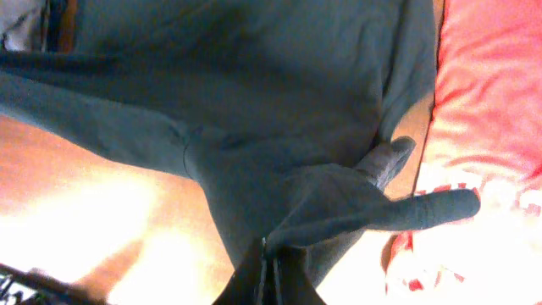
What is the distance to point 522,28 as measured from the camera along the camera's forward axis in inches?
13.79

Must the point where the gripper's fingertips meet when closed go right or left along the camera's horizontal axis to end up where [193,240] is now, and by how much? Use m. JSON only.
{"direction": "left", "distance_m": 0.130}

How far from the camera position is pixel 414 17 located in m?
0.38

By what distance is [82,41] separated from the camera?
0.55 meters

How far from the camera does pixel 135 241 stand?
0.51 meters

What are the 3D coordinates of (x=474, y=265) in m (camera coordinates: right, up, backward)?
(0.261, -0.144, -0.344)

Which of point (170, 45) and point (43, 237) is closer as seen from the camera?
point (170, 45)

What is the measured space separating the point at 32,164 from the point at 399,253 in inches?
28.42

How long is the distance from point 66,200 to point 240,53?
45.9cm

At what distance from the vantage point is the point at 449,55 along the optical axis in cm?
37.6

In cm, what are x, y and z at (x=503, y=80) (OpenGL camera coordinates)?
(30.6, 9.2, -35.4)

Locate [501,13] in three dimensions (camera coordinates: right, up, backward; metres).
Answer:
(0.307, 0.183, -0.359)

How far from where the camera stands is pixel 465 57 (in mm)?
370

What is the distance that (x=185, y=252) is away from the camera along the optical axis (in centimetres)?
47.9

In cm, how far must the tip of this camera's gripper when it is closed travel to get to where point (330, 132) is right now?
29.3

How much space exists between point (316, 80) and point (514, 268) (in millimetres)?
343

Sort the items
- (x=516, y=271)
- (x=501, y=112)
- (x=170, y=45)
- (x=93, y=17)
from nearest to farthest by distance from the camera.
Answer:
1. (x=516, y=271)
2. (x=501, y=112)
3. (x=170, y=45)
4. (x=93, y=17)

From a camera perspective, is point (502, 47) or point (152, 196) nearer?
point (502, 47)

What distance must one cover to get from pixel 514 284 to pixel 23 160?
0.88m

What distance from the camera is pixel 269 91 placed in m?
0.41

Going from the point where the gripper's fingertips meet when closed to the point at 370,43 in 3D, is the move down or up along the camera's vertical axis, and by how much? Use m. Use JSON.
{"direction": "up", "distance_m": 0.191}

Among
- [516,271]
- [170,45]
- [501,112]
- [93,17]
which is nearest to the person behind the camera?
[516,271]

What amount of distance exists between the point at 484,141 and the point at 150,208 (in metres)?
0.53

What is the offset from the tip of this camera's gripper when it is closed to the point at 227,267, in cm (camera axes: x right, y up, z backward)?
(-6.9, -15.8, -36.3)

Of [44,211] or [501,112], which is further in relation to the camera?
[44,211]

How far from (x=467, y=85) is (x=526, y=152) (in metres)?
0.11

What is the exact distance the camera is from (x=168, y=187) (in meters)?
0.49
